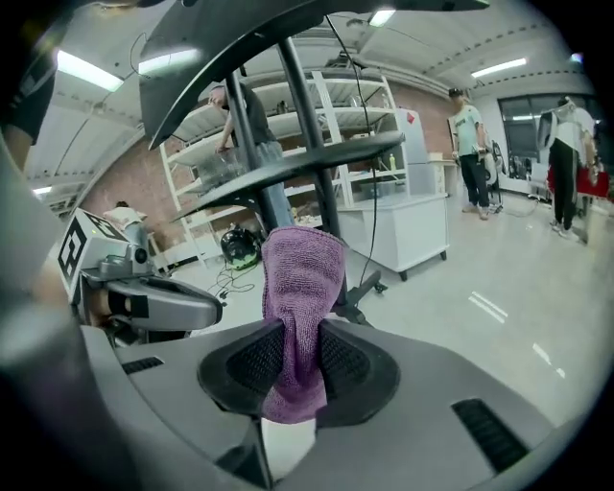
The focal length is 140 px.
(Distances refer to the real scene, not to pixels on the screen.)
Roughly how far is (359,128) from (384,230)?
2.27 meters

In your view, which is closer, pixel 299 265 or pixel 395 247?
pixel 299 265

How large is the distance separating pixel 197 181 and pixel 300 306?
74.87 inches

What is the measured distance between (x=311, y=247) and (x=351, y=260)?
3.393 feet

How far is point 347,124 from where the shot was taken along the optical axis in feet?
5.90

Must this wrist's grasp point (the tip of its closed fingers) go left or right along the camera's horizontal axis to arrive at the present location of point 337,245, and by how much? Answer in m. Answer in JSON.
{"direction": "right", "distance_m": 0.031}

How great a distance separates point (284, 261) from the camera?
0.330 ft

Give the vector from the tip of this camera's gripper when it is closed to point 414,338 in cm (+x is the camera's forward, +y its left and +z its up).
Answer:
(31.0, -42.7, -29.9)

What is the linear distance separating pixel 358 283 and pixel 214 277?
1.43 m

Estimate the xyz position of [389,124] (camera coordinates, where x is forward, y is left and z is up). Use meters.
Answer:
(1.575, -1.241, 1.793)

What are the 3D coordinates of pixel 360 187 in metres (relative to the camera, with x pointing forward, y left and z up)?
(2.141, -0.889, 0.934)

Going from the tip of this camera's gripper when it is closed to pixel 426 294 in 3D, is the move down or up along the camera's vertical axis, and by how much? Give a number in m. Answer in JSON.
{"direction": "down", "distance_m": 0.189}

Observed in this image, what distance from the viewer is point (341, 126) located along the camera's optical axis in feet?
6.07

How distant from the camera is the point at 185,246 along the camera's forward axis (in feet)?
7.19

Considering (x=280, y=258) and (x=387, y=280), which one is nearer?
(x=280, y=258)

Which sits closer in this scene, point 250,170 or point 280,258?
point 280,258

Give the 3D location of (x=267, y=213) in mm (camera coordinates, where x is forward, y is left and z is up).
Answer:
(458, 122, 106)

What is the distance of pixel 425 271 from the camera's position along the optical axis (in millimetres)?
706

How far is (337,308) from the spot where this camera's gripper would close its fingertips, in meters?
0.50

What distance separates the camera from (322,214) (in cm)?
41.2

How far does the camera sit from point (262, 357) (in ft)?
0.25

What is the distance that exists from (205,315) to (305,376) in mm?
98

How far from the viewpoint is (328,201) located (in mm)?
391

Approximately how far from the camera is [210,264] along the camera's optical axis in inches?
72.92

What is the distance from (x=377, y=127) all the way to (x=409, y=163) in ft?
2.69

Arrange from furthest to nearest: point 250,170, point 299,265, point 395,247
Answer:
point 395,247 > point 250,170 > point 299,265

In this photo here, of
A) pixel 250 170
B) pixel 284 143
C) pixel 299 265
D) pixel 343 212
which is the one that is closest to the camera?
pixel 299 265
